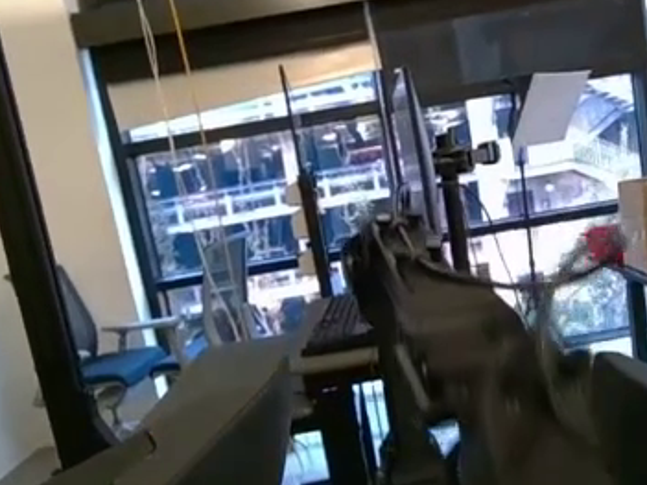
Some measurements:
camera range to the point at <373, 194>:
3.70 m
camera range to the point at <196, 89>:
3.73 m
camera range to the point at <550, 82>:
3.07 m
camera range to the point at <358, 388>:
1.13 m
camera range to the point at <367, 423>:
1.16 m
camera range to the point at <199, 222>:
3.82 m
